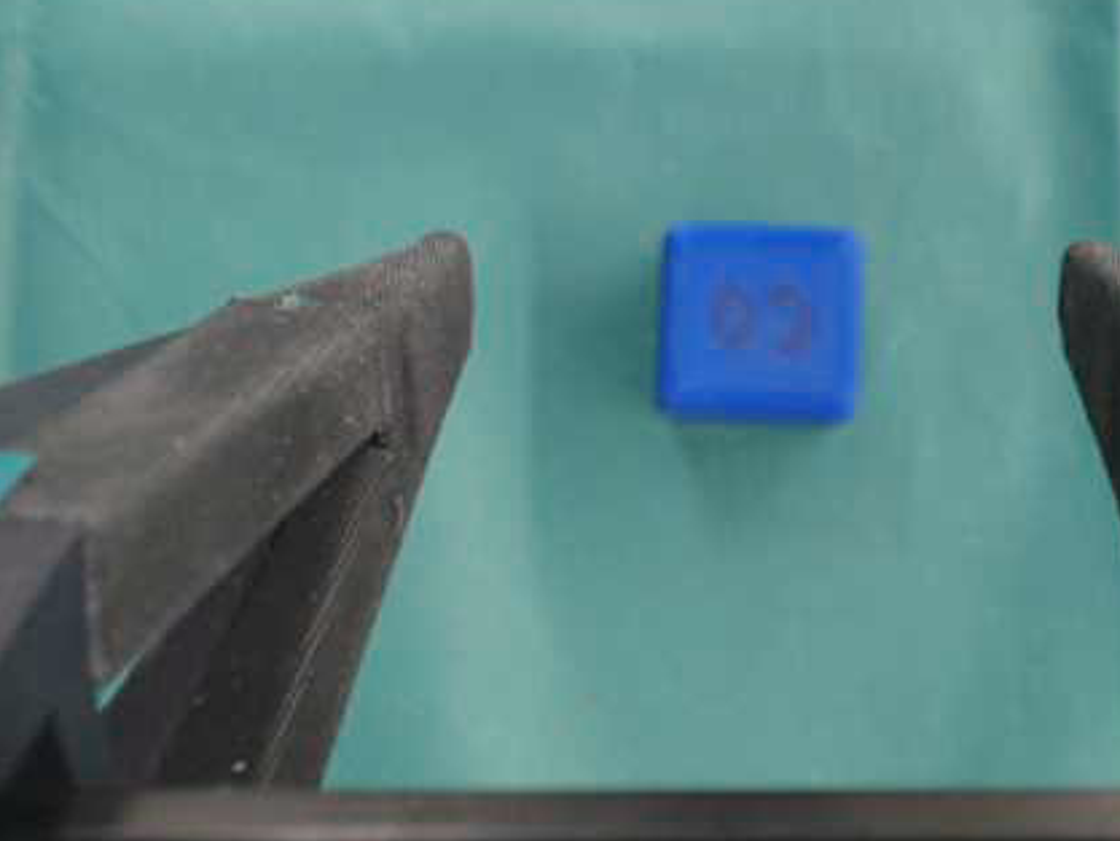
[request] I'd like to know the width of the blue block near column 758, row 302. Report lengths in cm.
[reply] 3.8 cm
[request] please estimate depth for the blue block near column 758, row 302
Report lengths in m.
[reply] 0.325 m
